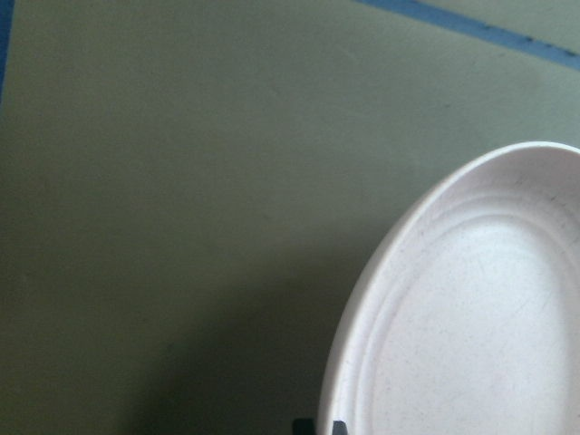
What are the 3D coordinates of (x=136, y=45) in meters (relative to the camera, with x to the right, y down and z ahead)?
(-0.070, -0.079, 0.191)

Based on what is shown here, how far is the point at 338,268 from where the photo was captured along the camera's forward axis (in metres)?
0.224

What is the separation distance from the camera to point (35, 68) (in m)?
0.181

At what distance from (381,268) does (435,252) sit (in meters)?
0.051

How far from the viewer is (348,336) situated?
0.481 ft

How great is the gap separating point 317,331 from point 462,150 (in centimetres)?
13.0

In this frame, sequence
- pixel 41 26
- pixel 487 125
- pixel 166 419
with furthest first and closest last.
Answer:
pixel 487 125 → pixel 166 419 → pixel 41 26

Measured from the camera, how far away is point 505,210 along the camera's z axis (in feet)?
0.669

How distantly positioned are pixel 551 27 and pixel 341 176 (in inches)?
6.40

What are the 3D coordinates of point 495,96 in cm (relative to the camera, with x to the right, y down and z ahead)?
(11.9, -7.2, 24.4)

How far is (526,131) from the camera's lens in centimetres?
25.2

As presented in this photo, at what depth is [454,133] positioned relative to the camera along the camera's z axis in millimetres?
238

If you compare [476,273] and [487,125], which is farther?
[487,125]

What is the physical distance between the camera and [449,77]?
0.235 m

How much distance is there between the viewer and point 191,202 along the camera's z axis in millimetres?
202

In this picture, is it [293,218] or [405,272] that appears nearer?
[405,272]

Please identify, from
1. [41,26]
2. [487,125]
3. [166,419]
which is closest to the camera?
[41,26]

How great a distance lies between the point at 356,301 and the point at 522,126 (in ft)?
0.572

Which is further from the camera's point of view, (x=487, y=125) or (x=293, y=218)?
(x=487, y=125)

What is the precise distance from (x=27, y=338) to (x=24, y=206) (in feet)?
0.193

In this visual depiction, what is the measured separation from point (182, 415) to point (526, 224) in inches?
7.69

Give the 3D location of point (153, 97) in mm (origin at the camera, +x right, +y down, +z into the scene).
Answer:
(-63, -57, 194)

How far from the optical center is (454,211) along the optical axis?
0.190 metres
